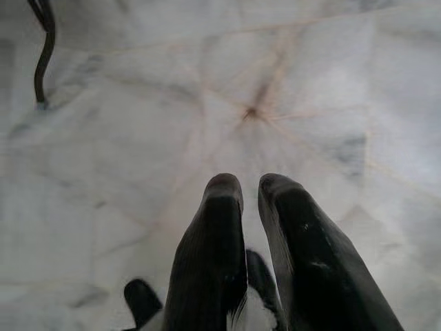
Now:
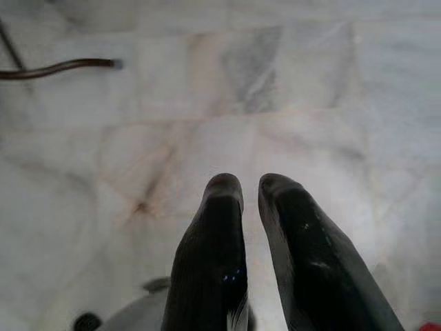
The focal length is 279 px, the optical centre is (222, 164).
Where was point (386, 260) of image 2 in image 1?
out of view
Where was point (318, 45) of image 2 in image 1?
out of view
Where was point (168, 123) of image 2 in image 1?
[273, 29]
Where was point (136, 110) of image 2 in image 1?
[236, 20]
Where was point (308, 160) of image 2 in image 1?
[440, 54]
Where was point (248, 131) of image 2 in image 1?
[366, 29]
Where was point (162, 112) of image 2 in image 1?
[265, 18]
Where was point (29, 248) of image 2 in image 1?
[134, 161]
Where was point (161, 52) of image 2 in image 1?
out of view
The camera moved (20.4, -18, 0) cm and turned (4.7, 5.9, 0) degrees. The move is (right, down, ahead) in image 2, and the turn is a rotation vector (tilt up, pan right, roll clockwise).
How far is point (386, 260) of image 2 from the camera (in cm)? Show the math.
In image 1: out of view, so can't triangulate
Depth ≈ 60.9 cm
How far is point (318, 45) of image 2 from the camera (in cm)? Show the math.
In image 1: out of view, so can't triangulate
Depth ≈ 76.9 cm
